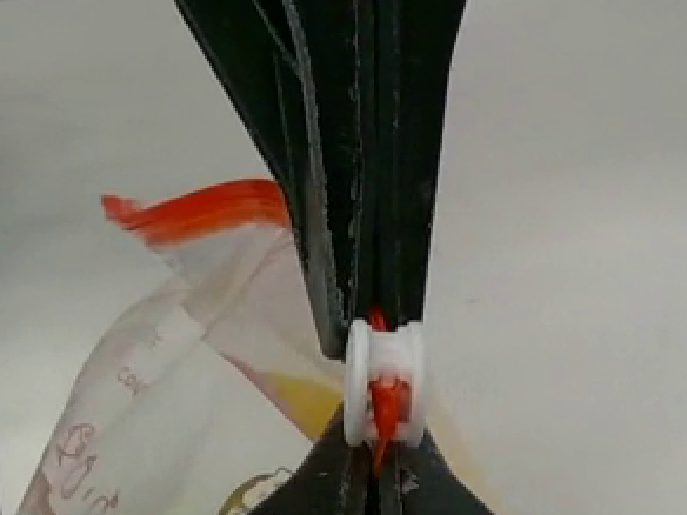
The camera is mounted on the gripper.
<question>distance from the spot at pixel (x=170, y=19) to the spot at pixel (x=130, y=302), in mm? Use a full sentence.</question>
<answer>The estimated distance from the spot at pixel (x=130, y=302) to the spot at pixel (x=170, y=19) is 264 millimeters.</answer>
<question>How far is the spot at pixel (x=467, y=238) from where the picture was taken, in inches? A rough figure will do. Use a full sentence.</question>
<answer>Seen from the camera, the spot at pixel (x=467, y=238) lies at a depth of 23 inches.</answer>
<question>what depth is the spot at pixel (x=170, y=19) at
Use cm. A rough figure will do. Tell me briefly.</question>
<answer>The depth of the spot at pixel (x=170, y=19) is 70 centimeters.</answer>
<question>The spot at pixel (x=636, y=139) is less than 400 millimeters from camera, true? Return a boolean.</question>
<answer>False</answer>
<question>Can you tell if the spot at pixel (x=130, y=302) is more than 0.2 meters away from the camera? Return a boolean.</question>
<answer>True</answer>
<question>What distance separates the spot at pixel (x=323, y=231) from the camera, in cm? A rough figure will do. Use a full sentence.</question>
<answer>The range from the camera to the spot at pixel (x=323, y=231) is 13 centimeters.</answer>
